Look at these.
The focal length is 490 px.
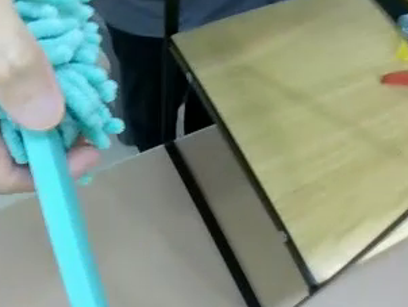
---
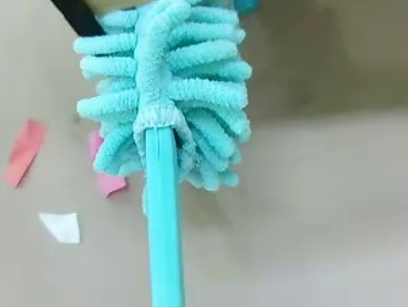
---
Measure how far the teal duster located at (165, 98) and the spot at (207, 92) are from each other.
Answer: 1.4 cm
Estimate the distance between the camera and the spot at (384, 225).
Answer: 27.2 cm
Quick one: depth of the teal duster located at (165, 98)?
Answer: 15.7 cm
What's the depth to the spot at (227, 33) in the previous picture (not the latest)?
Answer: 35.0 cm
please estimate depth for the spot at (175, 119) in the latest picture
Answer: 15.6 cm
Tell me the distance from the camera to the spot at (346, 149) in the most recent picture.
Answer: 29.5 cm
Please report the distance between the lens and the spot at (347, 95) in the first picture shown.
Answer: 33.1 cm
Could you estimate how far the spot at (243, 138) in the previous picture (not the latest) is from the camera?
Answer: 30.8 cm
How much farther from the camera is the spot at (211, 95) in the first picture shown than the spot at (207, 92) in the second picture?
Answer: 16.1 cm
